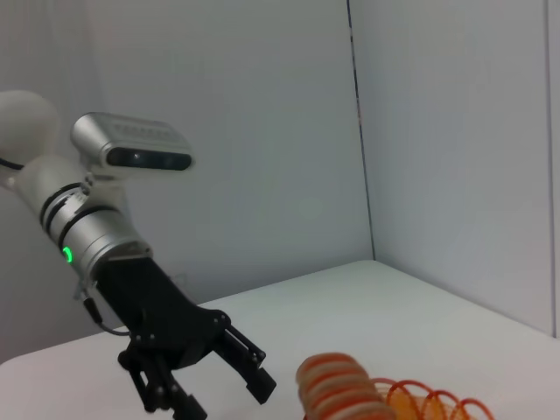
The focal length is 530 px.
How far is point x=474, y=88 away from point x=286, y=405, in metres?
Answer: Close to 0.401 metres.
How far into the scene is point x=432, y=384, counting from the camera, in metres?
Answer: Approximately 0.519 metres.
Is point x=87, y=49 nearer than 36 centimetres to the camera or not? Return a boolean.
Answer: false
